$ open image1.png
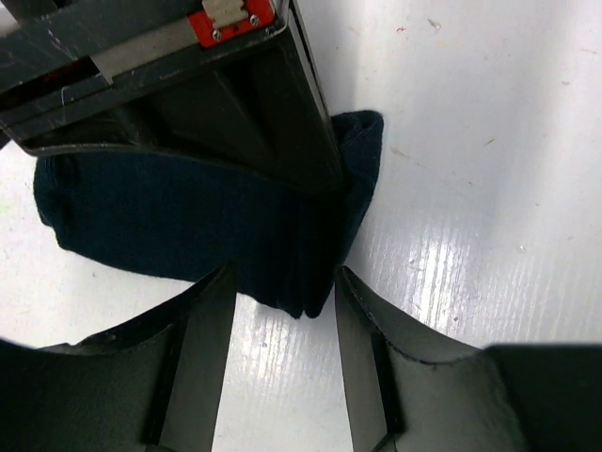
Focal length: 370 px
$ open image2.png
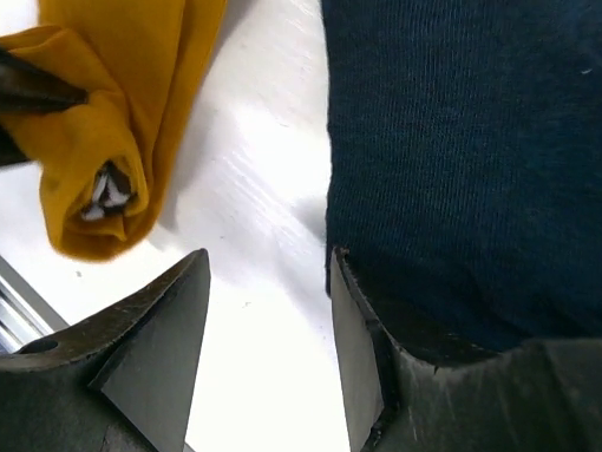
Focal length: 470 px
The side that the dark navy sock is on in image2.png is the right.
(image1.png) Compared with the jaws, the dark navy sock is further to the left in the image.
